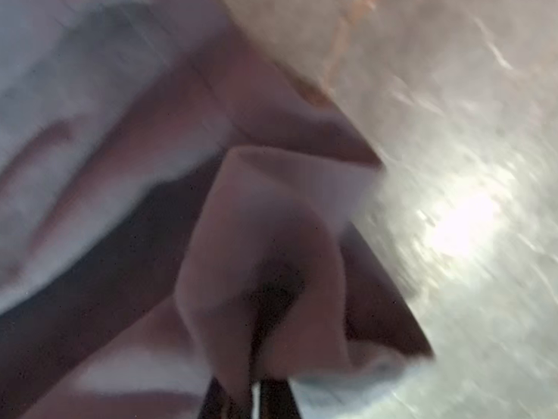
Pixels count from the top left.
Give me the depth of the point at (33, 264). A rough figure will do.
About 15 cm

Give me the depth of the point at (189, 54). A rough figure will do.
About 14 cm

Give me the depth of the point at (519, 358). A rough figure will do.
About 17 cm

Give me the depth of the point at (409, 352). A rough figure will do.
About 17 cm

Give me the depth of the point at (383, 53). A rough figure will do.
About 14 cm

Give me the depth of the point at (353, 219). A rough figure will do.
About 15 cm

